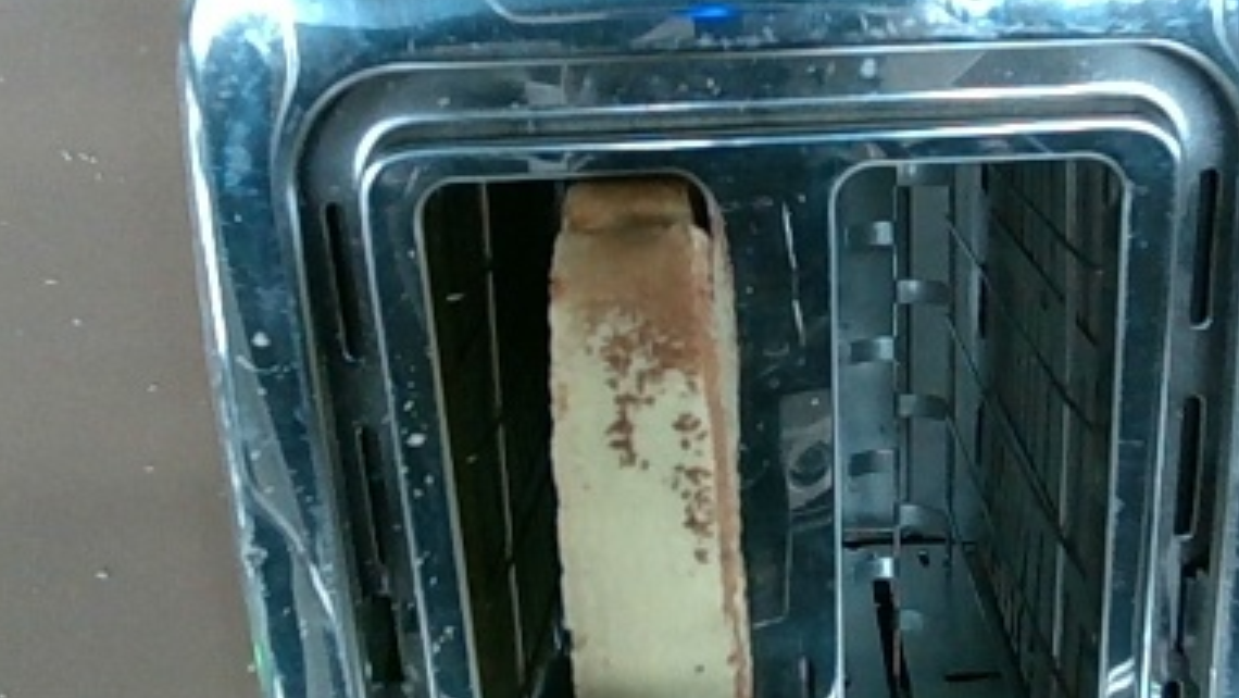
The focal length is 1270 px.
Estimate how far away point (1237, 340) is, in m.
0.163
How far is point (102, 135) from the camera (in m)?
0.335
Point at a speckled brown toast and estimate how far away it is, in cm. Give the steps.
Location: (650, 559)
Opposite edges: (565, 612), (744, 605)
Size in the image = √((744 − 565)² + (612 − 605)²) = 179 px
Actual size ≈ 2.0 cm
Depth = focal length × actual size ÷ size in the image = 1270 × 2.0 ÷ 179 = 14.2 cm
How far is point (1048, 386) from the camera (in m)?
0.225
